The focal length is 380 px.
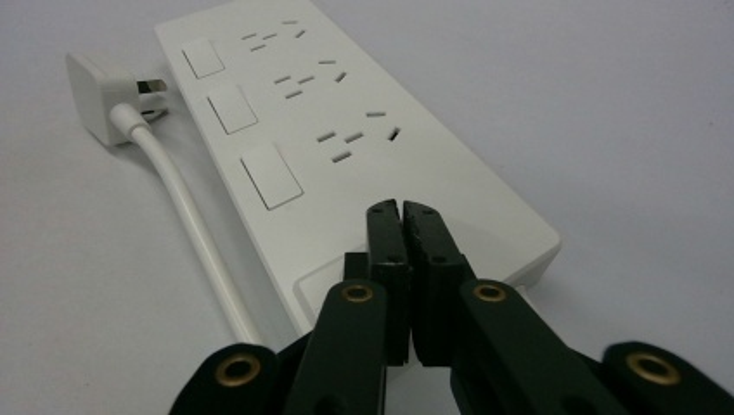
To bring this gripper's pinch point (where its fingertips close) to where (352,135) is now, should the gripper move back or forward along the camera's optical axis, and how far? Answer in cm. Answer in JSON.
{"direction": "forward", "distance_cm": 3.5}

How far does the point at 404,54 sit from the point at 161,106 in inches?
5.34

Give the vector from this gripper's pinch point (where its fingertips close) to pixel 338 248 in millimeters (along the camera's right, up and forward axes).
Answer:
(-18, -6, 6)

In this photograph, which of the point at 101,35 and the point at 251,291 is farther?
the point at 101,35

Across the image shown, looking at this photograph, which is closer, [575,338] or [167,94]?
[575,338]

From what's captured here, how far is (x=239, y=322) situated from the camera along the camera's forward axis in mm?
120

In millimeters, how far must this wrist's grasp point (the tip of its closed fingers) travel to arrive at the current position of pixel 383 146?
43

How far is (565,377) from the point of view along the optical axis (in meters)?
0.05

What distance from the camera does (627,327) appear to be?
0.12m

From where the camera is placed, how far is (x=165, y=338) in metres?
0.13

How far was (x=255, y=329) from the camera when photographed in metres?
0.12

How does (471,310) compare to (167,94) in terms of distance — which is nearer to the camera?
(471,310)

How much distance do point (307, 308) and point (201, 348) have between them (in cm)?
5.3

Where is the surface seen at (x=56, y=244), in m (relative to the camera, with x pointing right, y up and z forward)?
(-0.127, -0.015, 0.152)

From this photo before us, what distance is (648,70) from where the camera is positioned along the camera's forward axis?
0.661ft

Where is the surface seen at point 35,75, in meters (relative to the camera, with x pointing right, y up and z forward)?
(-0.196, 0.078, 0.222)

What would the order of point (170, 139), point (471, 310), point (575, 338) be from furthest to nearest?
1. point (170, 139)
2. point (575, 338)
3. point (471, 310)

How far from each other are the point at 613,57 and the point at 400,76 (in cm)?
12.0

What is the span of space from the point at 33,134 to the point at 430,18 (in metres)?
0.23

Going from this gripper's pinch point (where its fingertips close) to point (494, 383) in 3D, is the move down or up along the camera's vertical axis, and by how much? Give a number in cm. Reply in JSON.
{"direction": "down", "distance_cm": 2.0}

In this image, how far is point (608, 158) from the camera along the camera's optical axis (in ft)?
0.55

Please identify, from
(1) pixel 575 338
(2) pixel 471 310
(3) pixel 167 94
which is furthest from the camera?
(3) pixel 167 94

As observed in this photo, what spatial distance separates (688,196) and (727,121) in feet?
0.19

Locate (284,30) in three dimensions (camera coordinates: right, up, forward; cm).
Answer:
(-4.2, 9.2, 19.4)

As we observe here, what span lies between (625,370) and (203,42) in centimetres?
21.2

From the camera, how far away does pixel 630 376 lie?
0.172ft

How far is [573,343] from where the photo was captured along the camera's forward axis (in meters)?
0.12
